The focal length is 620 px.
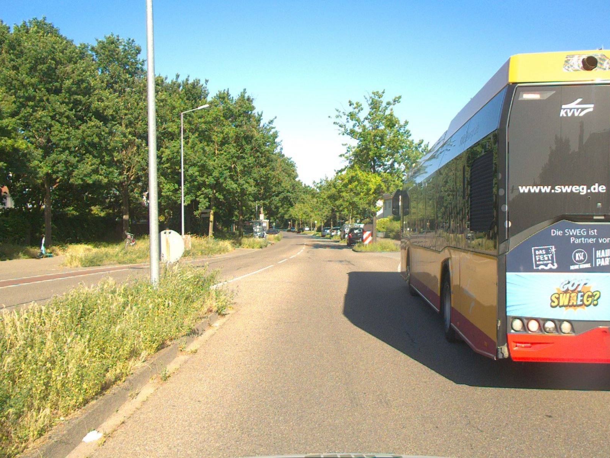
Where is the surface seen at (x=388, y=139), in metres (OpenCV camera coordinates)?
(5.81, -5.90, 42.63)

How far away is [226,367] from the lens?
7.01m

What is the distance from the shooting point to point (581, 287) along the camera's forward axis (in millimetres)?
5095

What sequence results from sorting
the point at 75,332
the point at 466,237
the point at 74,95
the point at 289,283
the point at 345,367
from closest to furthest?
the point at 75,332 → the point at 345,367 → the point at 466,237 → the point at 289,283 → the point at 74,95

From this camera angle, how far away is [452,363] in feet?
23.4

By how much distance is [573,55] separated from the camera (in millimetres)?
5206

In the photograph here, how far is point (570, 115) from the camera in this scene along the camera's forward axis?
5120mm

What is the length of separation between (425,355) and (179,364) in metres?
2.95

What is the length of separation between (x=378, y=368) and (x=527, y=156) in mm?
2873

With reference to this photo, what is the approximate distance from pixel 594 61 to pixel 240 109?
125 feet

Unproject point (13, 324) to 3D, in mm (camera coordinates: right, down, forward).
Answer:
(-2717, 845, 5813)

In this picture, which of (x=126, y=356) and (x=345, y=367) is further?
(x=345, y=367)

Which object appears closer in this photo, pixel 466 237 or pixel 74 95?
pixel 466 237

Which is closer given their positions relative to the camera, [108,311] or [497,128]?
[497,128]

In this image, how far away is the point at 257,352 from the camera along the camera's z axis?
7851 millimetres

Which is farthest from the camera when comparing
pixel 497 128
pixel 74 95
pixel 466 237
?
pixel 74 95

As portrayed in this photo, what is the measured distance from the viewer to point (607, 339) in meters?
5.09

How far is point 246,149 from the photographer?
42713mm

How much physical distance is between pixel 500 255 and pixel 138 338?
346 cm

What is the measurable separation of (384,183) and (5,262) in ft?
76.2

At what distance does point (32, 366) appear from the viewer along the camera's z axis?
529cm

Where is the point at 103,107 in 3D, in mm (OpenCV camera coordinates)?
(-12011, -6898, 36946)

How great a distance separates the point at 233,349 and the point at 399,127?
34630 millimetres
